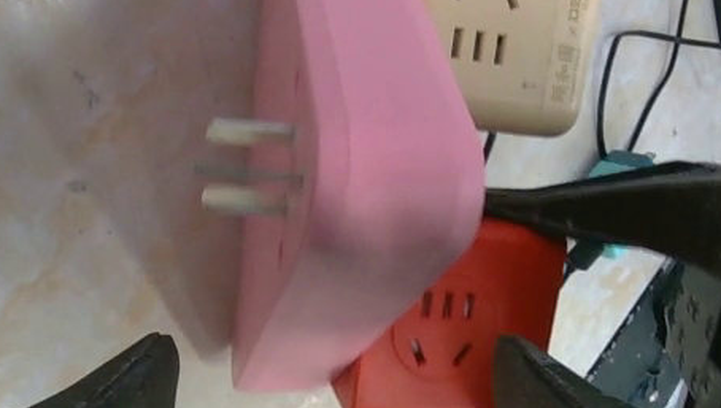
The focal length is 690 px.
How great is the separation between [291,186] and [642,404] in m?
0.441

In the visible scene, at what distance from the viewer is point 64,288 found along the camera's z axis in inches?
7.32

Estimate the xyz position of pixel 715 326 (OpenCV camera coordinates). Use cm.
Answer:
(9.1, 3.2, 17.7)

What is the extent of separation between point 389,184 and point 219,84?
11.4cm

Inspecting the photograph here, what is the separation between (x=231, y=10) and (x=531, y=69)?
0.296 ft

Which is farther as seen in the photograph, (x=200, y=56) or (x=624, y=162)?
(x=624, y=162)

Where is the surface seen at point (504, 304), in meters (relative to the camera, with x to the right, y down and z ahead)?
(0.041, 0.029, 0.198)

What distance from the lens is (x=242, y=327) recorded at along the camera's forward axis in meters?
0.204

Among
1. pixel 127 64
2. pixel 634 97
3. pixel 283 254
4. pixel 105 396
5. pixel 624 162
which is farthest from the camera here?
pixel 634 97

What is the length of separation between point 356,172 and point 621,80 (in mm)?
323

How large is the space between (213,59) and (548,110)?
9.9 centimetres

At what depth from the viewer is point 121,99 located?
19.0 centimetres

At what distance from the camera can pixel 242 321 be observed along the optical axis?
0.675 ft

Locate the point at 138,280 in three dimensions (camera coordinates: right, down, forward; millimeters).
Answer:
(-67, 23, 202)

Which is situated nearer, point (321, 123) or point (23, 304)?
point (321, 123)

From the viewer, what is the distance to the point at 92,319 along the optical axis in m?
0.193

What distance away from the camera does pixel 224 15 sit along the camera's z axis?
210 millimetres

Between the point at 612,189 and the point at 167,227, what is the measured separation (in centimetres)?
12.6

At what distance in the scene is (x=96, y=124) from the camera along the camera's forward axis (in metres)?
0.186

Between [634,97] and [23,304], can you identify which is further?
[634,97]

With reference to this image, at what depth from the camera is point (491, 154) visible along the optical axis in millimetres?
319

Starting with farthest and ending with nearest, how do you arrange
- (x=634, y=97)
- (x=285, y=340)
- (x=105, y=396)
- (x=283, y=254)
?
1. (x=634, y=97)
2. (x=285, y=340)
3. (x=283, y=254)
4. (x=105, y=396)

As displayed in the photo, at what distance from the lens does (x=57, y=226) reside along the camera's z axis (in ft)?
0.599
